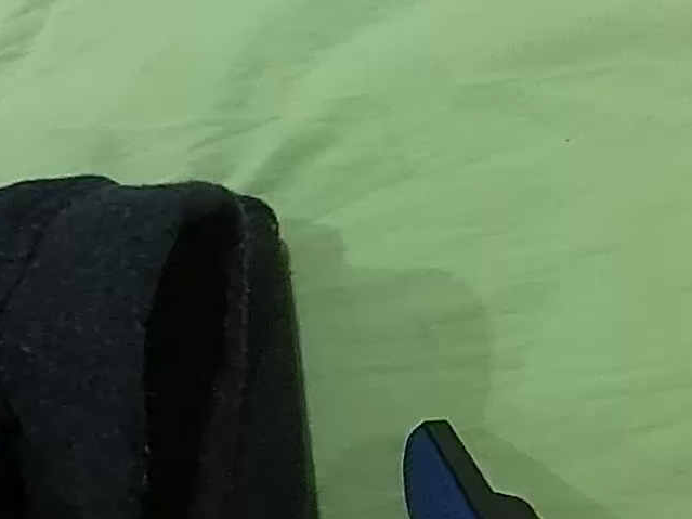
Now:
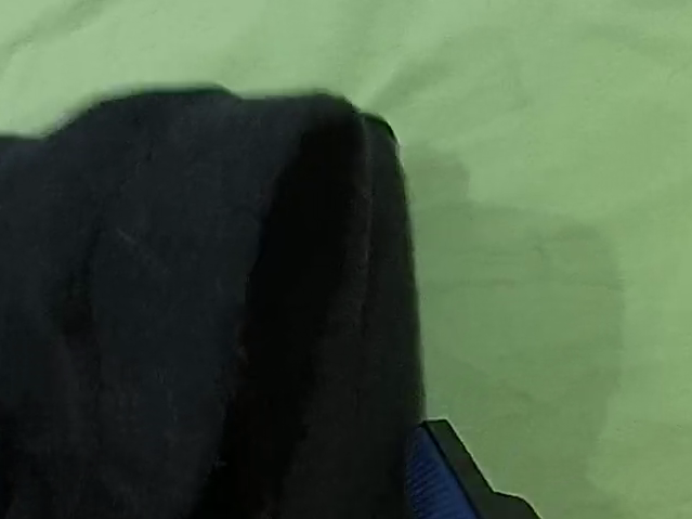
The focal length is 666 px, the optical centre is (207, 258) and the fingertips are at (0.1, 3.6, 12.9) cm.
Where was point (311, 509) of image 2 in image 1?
out of view
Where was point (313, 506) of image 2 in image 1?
out of view
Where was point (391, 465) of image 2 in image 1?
out of view
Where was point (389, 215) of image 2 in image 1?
[266, 298]
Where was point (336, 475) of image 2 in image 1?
out of view
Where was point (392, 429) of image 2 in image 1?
[280, 511]
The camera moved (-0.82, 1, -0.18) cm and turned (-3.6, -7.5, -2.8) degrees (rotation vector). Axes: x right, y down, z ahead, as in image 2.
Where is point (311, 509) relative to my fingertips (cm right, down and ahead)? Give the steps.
Match in image 1: out of view, so can't triangulate
Depth ≈ 11.9 cm
Right of the camera ≈ 2.0 cm
Down from the camera ≈ 4.8 cm
Offset = (right, down, depth) - fingertips = (2.0, 4.8, 11.9) - (0.1, 3.6, 12.9) = (1.9, 1.2, -1.0) cm
If I closed now, would that point be between the fingertips? yes
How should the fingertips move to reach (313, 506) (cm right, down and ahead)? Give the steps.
Match in image 1: out of view, so can't triangulate
Depth ≈ 12.0 cm
Right of the camera ≈ 2.0 cm
Down from the camera ≈ 4.7 cm
Offset = (right, down, depth) - fingertips = (2.0, 4.7, 12.0) - (0.1, 3.6, 12.9) = (1.9, 1.1, -0.9) cm
If I closed now, would that point be between the fingertips? yes
